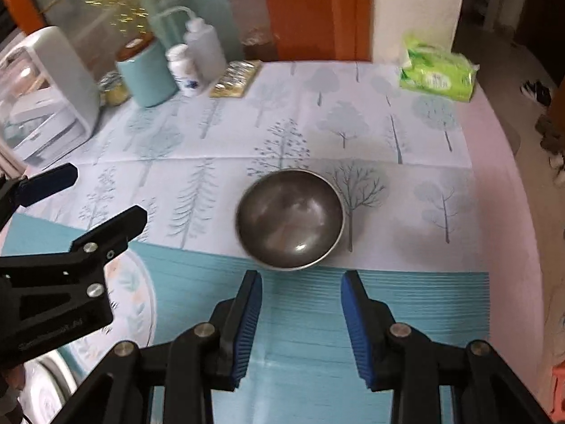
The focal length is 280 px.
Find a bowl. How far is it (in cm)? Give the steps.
Pixel: (291, 220)
Endpoints: (235, 219), (344, 219)
Size in the image = 344 - 235 = 109 px
Actual size ~ 10.9 cm
Distance from the camera = focal length * actual size / size in the image = 280 * 10.9 / 109 = 28.0 cm
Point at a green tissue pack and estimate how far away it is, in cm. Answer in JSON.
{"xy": [437, 74], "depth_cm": 37.8}
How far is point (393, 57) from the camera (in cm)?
45.1
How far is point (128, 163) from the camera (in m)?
0.410
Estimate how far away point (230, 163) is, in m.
0.377
